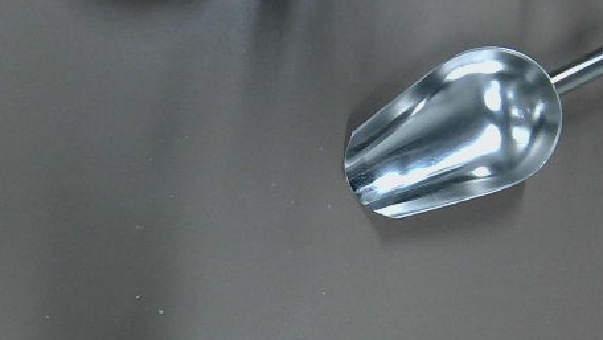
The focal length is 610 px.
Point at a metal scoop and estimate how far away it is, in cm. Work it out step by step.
Position in the image: (475, 128)
Endpoints: (492, 47), (538, 170)
Apparent size = √((538 - 492)² + (170 - 47)²) = 131 px
True size ≈ 8.9 cm
Depth = focal length · true size / apparent size = 610 · 8.9 / 131 = 41.4 cm
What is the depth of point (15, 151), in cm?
43.7
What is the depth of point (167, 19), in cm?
44.9
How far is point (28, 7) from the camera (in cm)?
44.4
